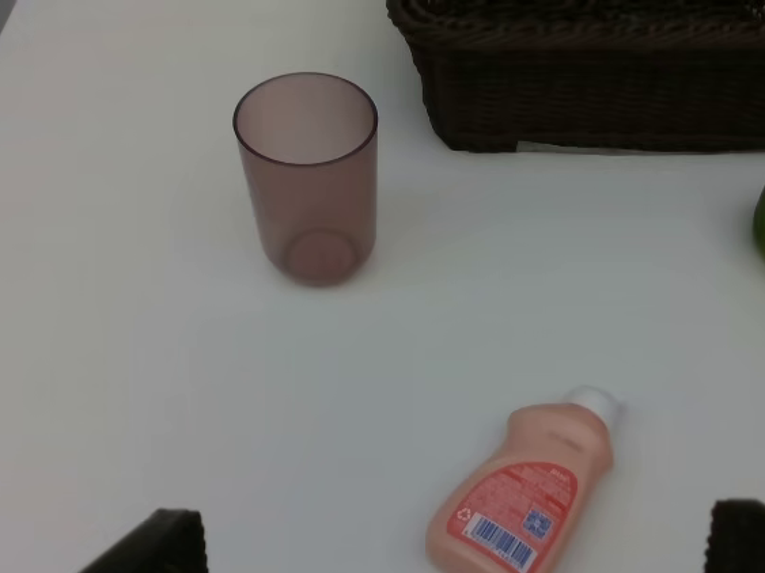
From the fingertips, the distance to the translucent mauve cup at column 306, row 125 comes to 13.8 inches.
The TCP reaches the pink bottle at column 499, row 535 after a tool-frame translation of 1.0 inches to the right, 5.6 inches down and 7.4 inches forward.
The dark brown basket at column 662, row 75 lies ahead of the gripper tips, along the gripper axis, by 15.3 inches.
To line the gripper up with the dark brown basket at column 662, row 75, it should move 5.1 inches to the right and 1.0 inches up.
